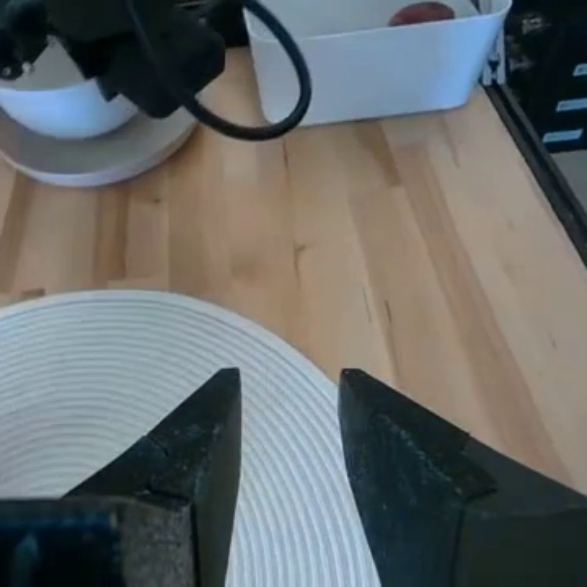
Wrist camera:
Prompt: Work out where to send the fingers, relative to themselves, to reach the bowl near (54, 100). Report lengths in millimetres. Tell me briefly.
Response: Travel 147 mm left, 61 mm up and 307 mm forward.

